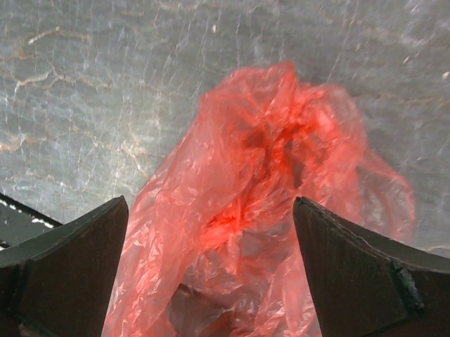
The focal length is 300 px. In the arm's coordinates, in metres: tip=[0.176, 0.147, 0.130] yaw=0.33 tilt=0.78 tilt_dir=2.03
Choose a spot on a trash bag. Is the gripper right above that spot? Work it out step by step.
Trash bag: pixel (271, 147)
Going straight down, the gripper lands at: (219, 186)
Error right in the image ≈ 0.034 m
Error up in the image ≈ 0.024 m
Image right, in the arm's axes = (cos(yaw), sin(yaw)) = (cos(0.33), sin(0.33)) = (0.946, 0.324)
Image up, in the arm's axes = (-sin(yaw), cos(yaw)) = (-0.324, 0.946)
Move = error right × image right + error up × image up = 0.034 × (0.946, 0.324) + 0.024 × (-0.324, 0.946) = (0.024, 0.034) m
Goal = tip + move = (0.176, 0.147) + (0.024, 0.034) = (0.200, 0.181) m
Length of the move = √(0.024² + 0.034²) = 0.042 m
Lined up (within 0.02 m)? 0.042 ≥ 0.02, so no
